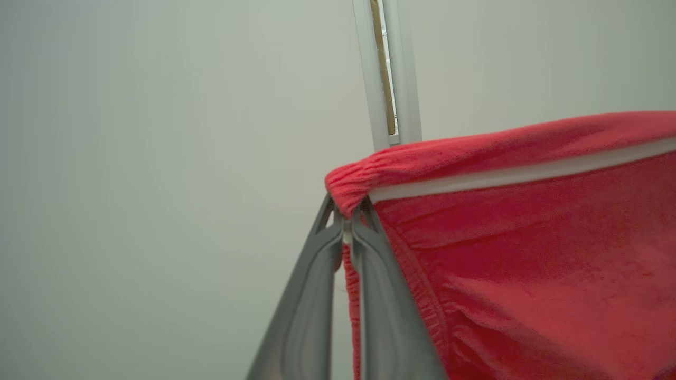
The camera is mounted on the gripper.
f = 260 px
### Distance of the slim light post at 388,68 from the lens?
[A] 44.8 cm [B] 201.7 cm [C] 21.1 cm [D] 95.0 cm
[A] 44.8 cm

### Depth ordering question: the spot at pixel 492,52 in front of the spot at pixel 54,187 relative to the camera?
[A] Yes [B] No
[B] No

### Based on this photo, what's the distance between the slim light post at 388,68 and the spot at pixel 84,360?
[A] 72.7 cm [B] 141.5 cm
[A] 72.7 cm

### What's the depth of the spot at pixel 341,154 in this frame?
[A] 89.9 cm [B] 44.7 cm
[B] 44.7 cm

### Estimate the distance from the camera to the spot at pixel 221,64.
[A] 40.2 cm [B] 176.1 cm [C] 107.6 cm [D] 65.7 cm
[A] 40.2 cm

### depth of the spot at pixel 527,79
[A] 28.5 cm [B] 10.0 cm [C] 48.2 cm [D] 16.9 cm
[C] 48.2 cm

### Camera-to-spot at pixel 84,360 range?
[A] 60.3 cm [B] 41.0 cm
[B] 41.0 cm

### Find the distance between the spot at pixel 256,19 and the camera.
[A] 40.2 cm [B] 75.6 cm
[A] 40.2 cm

